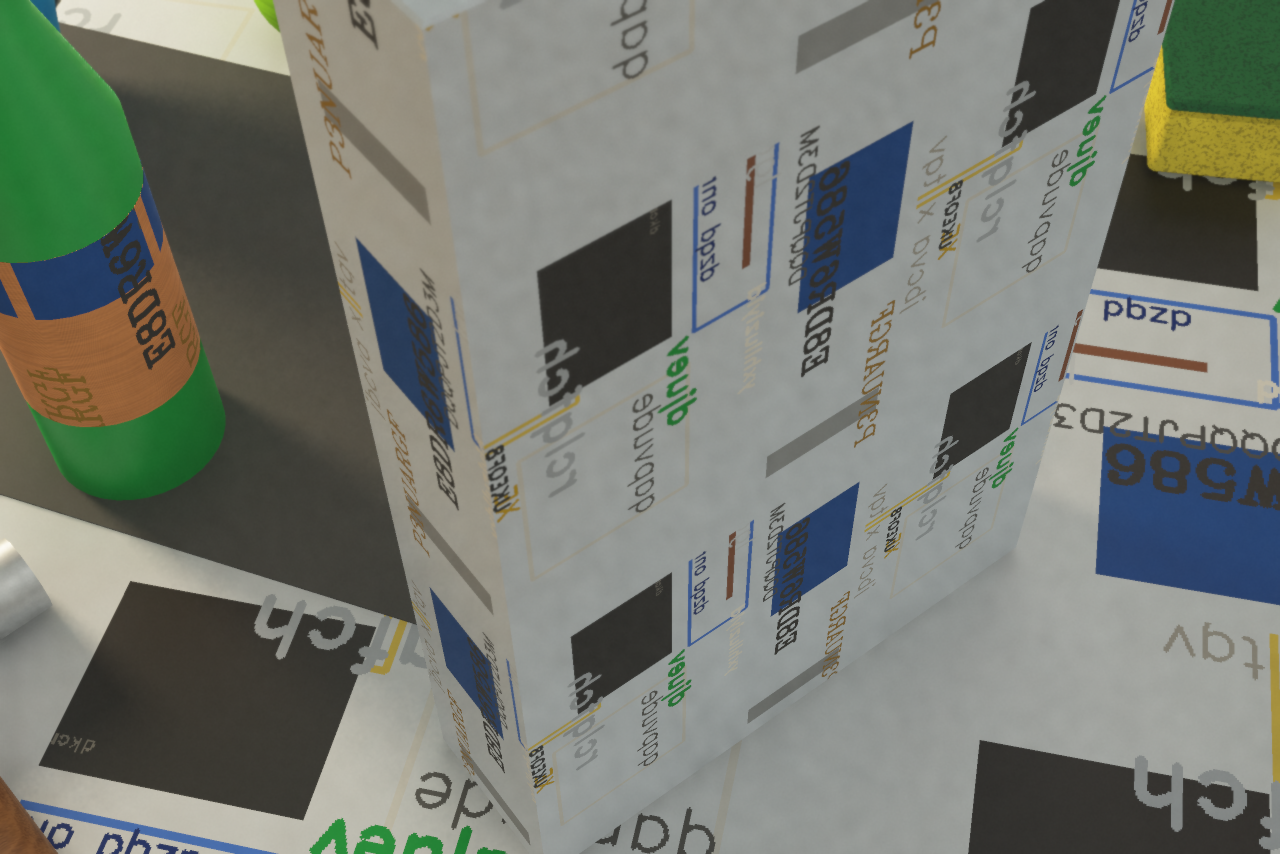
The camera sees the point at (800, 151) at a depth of 313 mm.
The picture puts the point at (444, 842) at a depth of 474 mm.
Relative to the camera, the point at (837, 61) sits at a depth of 302 mm.
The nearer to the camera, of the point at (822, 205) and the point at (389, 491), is the point at (822, 205).
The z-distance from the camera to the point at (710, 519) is 388 mm.
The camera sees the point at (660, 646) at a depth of 416 mm.
